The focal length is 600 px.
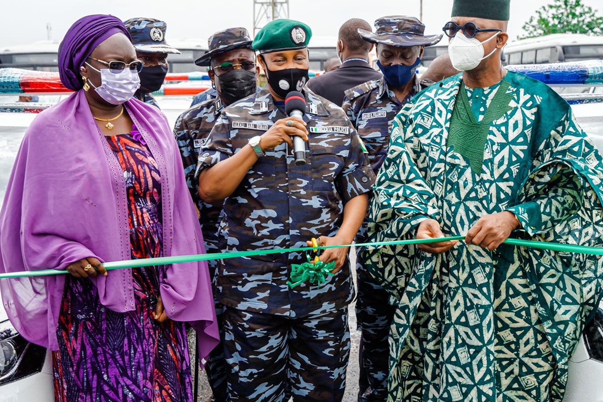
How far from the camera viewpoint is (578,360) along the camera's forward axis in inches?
92.0

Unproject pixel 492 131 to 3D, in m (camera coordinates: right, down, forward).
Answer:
(0.77, -0.28, 2.42)

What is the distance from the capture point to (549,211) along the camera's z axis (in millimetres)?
2321

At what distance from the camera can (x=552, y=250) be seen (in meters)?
2.35

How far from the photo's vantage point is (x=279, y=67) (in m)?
2.63

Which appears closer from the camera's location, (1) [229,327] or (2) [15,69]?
(1) [229,327]

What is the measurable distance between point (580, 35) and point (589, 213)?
14895mm

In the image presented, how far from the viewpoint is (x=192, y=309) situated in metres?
2.55

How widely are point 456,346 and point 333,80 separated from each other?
2.66 metres

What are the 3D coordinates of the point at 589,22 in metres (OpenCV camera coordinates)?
(15.08, -9.38, 31.34)

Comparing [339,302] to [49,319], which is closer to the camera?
[49,319]

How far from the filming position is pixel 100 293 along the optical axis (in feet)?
7.50

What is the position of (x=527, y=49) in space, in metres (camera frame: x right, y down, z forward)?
(6.22, -4.18, 16.50)

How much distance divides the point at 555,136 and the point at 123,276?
1.76 metres

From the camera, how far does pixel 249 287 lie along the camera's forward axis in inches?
104

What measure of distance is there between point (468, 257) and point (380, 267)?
1.47 feet

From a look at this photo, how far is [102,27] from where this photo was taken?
238 cm

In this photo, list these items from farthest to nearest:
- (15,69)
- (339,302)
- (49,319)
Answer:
(15,69) → (339,302) → (49,319)

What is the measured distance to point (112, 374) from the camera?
235cm

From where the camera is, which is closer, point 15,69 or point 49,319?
point 49,319

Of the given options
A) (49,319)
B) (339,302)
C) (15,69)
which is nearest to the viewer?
(49,319)

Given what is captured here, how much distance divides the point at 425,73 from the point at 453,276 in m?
1.92

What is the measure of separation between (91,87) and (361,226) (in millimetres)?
1576
